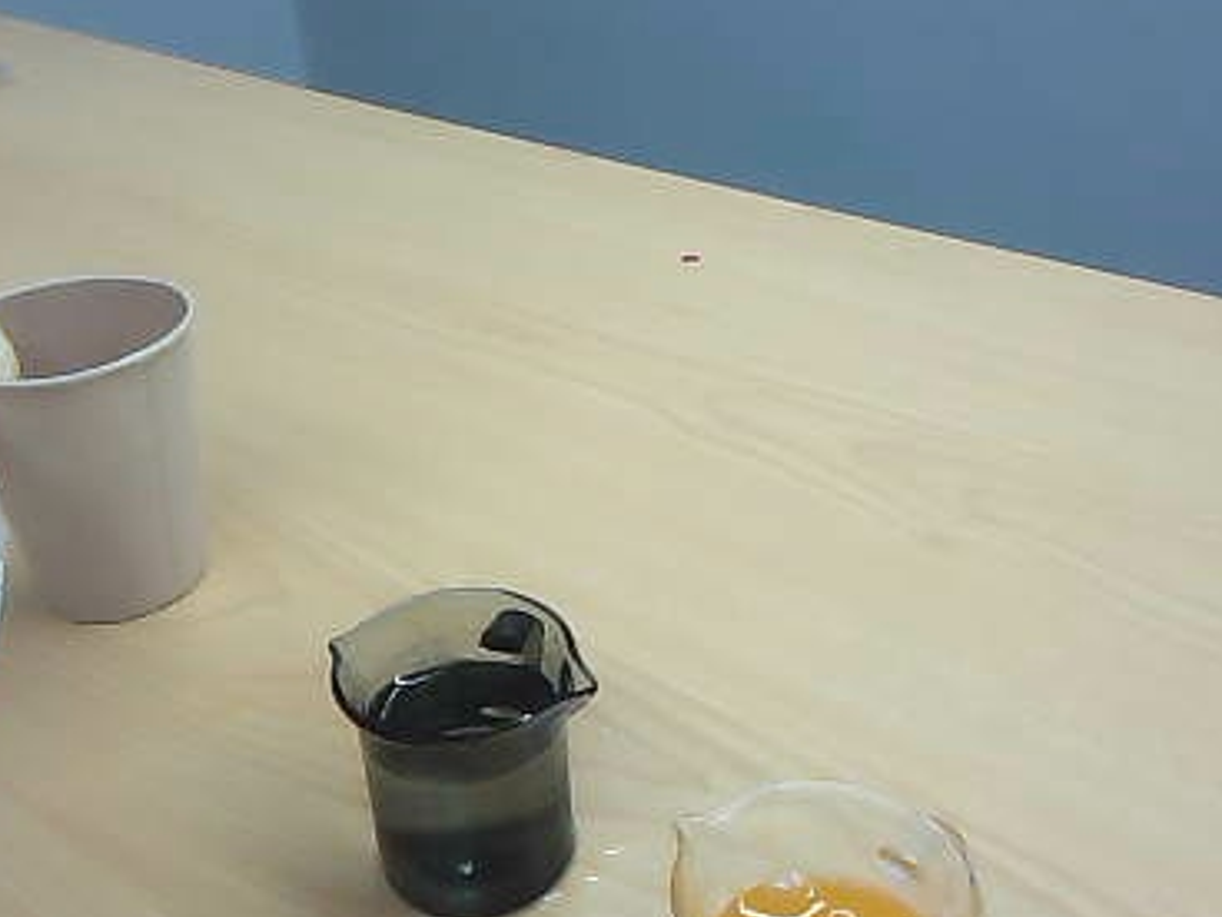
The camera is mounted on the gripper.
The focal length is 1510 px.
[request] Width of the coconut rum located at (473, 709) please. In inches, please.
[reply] The true width of the coconut rum located at (473, 709) is 1.8 in.
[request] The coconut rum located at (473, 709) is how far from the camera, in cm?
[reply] The coconut rum located at (473, 709) has a depth from the camera of 36.9 cm.
